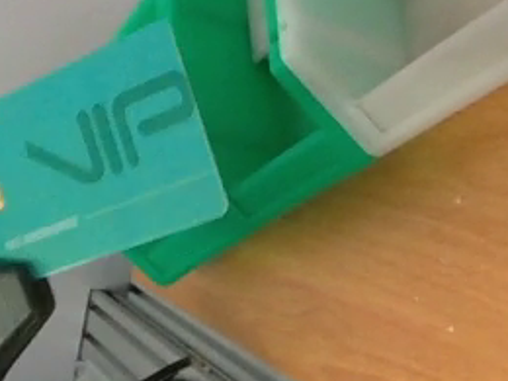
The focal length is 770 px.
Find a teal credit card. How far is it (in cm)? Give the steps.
Pixel: (88, 163)
Opposite edges: (52, 75), (113, 253)
Size in the image = √((113 − 52)² + (253 − 75)²) = 188 px
Real size ≈ 5.2 cm
Depth = focal length × real size ÷ size in the image = 770 × 5.2 ÷ 188 = 21.3 cm
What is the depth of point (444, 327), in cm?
36.3
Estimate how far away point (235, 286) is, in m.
0.53
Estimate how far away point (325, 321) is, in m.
0.44
